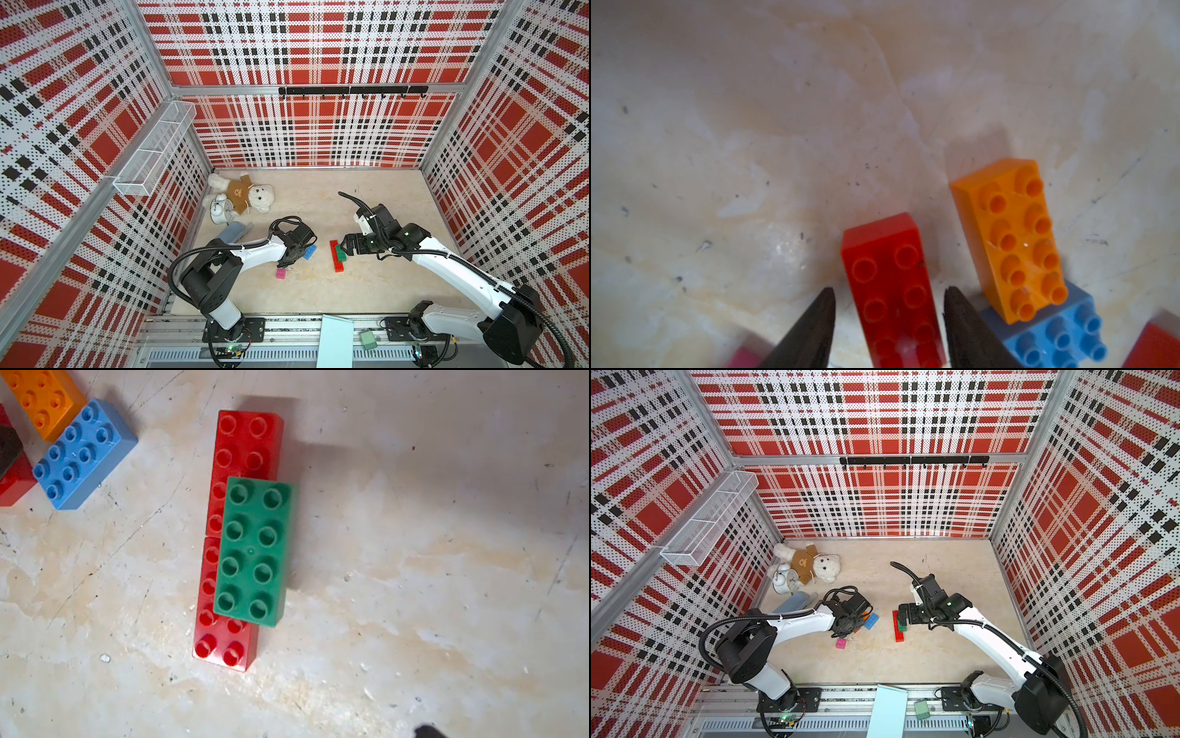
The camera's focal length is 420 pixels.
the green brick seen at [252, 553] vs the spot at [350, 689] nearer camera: the green brick seen at [252, 553]
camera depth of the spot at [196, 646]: 229 millimetres
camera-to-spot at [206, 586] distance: 226 millimetres
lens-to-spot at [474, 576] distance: 225 millimetres
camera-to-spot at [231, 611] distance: 204 millimetres
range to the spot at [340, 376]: 225 millimetres
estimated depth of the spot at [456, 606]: 228 millimetres
